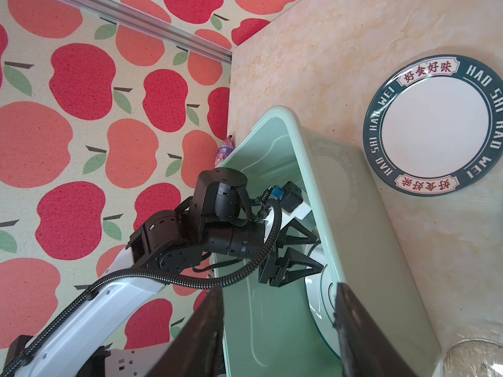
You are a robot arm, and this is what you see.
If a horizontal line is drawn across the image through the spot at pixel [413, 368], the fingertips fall above it.
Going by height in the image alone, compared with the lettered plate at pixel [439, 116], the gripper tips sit lower.
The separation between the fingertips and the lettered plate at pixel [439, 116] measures 13.6 in.
